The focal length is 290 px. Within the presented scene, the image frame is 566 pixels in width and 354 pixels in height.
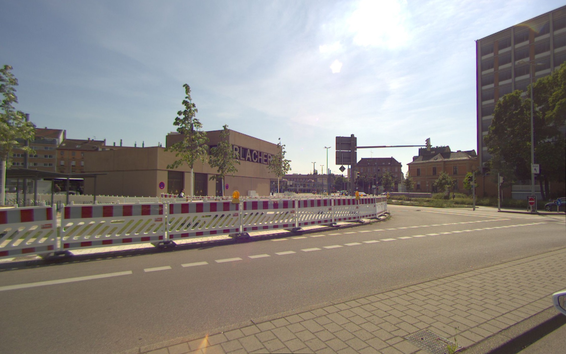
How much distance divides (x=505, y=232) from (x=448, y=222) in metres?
2.92

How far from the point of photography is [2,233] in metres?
9.82

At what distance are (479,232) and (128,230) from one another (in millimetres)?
12087

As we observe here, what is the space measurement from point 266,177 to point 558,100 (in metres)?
38.3

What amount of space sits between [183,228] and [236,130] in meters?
22.2

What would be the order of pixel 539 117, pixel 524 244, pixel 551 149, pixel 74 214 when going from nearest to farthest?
pixel 74 214, pixel 524 244, pixel 551 149, pixel 539 117

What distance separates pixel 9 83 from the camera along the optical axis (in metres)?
10.7

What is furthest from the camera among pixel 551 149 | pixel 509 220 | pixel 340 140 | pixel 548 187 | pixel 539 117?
pixel 548 187

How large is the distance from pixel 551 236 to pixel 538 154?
125ft

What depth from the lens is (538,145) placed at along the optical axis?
37.5 meters

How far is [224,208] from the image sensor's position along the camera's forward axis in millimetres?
8413

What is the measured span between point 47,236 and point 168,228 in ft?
11.7

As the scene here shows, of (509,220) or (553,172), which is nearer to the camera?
(509,220)

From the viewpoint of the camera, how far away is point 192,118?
1282 cm

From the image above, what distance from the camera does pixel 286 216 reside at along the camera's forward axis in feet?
51.5

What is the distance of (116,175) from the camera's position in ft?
78.3

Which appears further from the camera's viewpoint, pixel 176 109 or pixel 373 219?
pixel 373 219

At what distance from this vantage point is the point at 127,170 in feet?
76.6

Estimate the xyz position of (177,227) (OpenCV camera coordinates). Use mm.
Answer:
(-4107, 1769, 11068)

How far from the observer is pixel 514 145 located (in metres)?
41.1

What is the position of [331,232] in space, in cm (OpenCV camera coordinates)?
(156, 173, 977)

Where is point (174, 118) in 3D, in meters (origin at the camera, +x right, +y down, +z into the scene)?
(-4.64, -2.44, 12.12)

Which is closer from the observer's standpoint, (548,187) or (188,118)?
(188,118)
